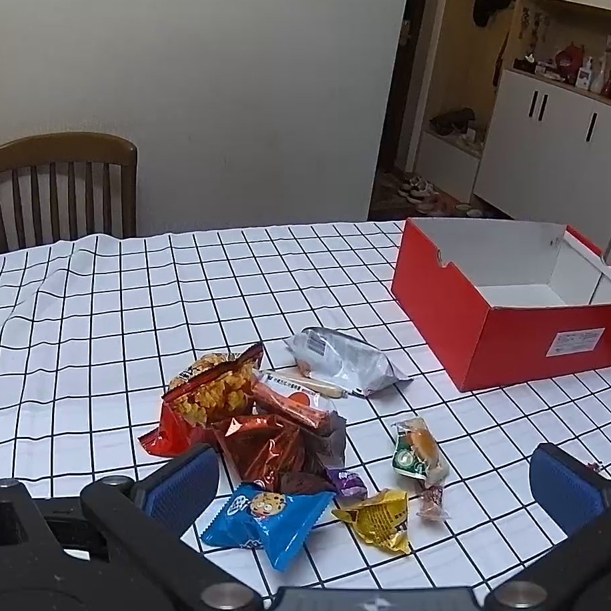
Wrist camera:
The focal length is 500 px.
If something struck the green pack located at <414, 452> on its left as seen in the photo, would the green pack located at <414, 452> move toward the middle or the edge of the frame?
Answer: the edge
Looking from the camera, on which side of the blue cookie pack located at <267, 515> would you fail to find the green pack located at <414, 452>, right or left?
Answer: left
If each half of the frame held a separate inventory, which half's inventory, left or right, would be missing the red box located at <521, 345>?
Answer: left
